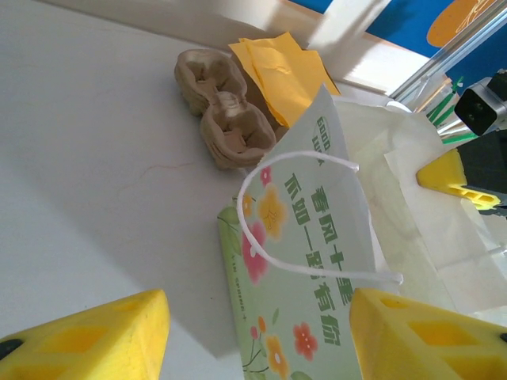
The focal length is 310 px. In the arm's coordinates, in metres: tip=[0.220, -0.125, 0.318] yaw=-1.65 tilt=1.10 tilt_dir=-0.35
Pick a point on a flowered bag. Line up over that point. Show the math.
Flowered bag: at (299, 245)
Going straight down, the gripper lands at: (123, 366)
Error right in the image ≈ 0.078 m
Error up in the image ≈ 0.067 m
Image right, in the arm's axes = (cos(yaw), sin(yaw)) = (cos(-1.65), sin(-1.65)) = (-0.079, -0.997)
Image up, in the arm's axes = (-sin(yaw), cos(yaw)) = (0.997, -0.079)
Move = error right × image right + error up × image up = 0.078 × (-0.079, -0.997) + 0.067 × (0.997, -0.079) = (0.061, -0.083) m
Target = tip + move = (0.220, -0.125) + (0.061, -0.083) = (0.281, -0.208) m
Length of the move = √(0.061² + (-0.083)²) = 0.103 m
Lined up already (within 0.02 m)? 0.103 ≥ 0.02, so no
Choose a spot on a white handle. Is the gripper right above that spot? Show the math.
White handle: at (314, 271)
Going straight down, the gripper lands at: (123, 366)
Error right in the image ≈ 0.075 m
Error up in the image ≈ 0.042 m
Image right, in the arm's axes = (cos(yaw), sin(yaw)) = (cos(-1.65), sin(-1.65)) = (-0.079, -0.997)
Image up, in the arm's axes = (-sin(yaw), cos(yaw)) = (0.997, -0.079)
Move = error right × image right + error up × image up = 0.075 × (-0.079, -0.997) + 0.042 × (0.997, -0.079) = (0.036, -0.078) m
Target = tip + move = (0.220, -0.125) + (0.036, -0.078) = (0.256, -0.203) m
Length of the move = √(0.036² + (-0.078)²) = 0.086 m
Lined up (within 0.02 m)? 0.086 ≥ 0.02, so no
